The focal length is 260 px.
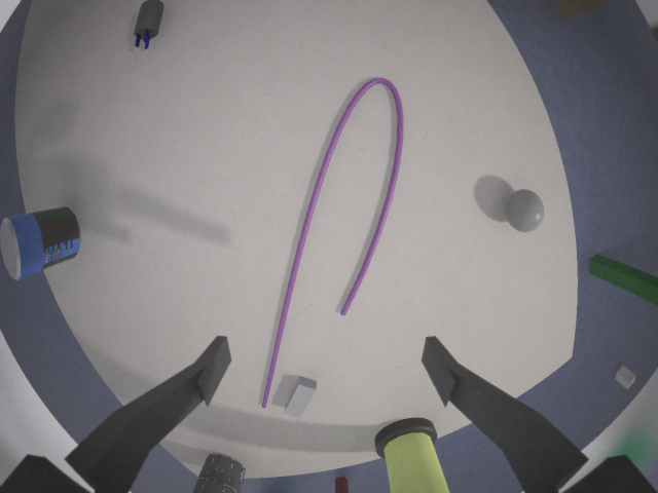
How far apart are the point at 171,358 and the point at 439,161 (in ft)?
1.250

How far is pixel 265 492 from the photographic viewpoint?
136.5cm

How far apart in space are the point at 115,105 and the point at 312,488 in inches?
89.23

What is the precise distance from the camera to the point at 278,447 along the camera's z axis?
0.990 feet

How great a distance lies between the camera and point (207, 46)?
0.188 metres

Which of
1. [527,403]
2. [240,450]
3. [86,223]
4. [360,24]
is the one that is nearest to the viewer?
[360,24]

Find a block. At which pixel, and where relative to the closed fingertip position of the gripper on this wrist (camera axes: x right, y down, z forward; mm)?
[300, 396], offset (-31, 114, 131)

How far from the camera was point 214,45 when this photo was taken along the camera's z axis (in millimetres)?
188

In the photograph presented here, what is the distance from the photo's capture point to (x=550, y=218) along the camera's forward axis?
224 mm

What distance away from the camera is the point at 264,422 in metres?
0.288

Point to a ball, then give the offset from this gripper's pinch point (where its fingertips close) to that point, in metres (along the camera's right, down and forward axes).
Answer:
[524, 211], offset (0.179, -0.088, 0.061)

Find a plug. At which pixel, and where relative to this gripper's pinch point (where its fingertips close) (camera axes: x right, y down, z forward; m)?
(149, 22), offset (-0.193, -0.299, 0.029)

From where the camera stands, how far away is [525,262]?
0.236m

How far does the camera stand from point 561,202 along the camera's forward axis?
8.63 inches

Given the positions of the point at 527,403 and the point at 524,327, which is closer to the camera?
the point at 524,327

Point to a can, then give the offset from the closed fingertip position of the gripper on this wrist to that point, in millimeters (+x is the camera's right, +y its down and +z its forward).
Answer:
(49, 240), offset (-328, -62, 50)

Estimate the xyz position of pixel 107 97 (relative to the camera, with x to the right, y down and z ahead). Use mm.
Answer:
(-271, -183, 194)

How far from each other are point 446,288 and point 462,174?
11.4 centimetres

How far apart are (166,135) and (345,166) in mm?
186

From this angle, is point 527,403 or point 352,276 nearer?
point 352,276

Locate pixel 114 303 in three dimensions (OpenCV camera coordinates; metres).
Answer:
(-0.282, 0.075, 0.252)
